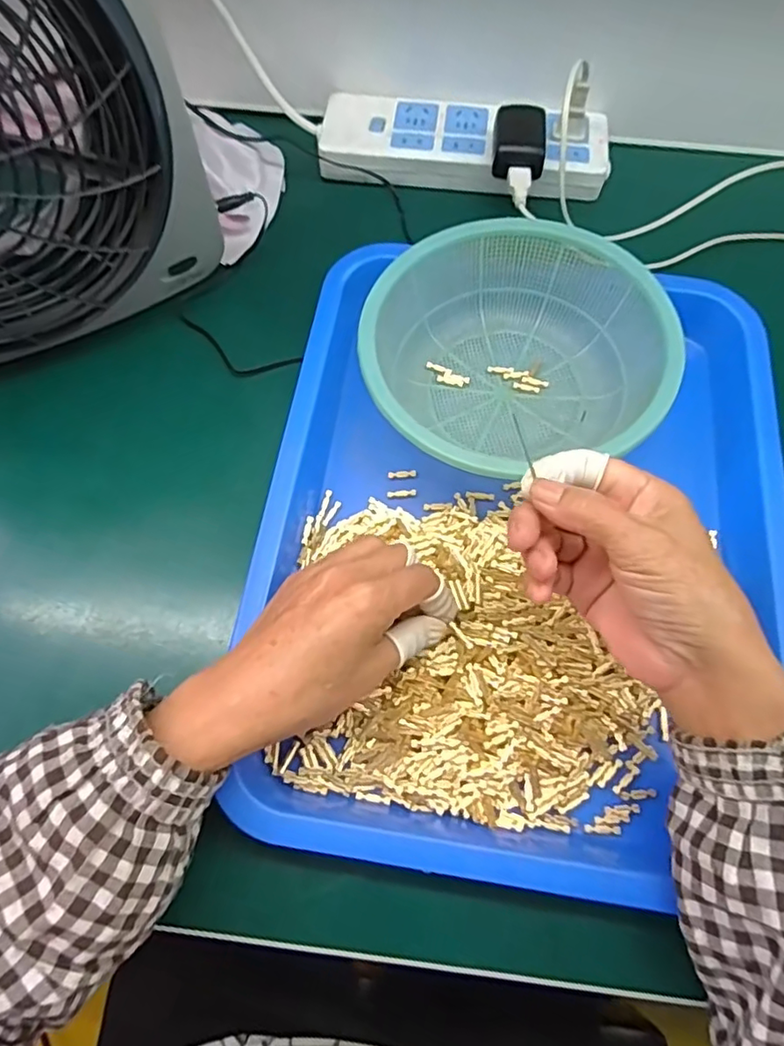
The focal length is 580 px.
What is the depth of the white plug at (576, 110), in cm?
44.9
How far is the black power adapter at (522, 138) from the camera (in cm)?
44.6
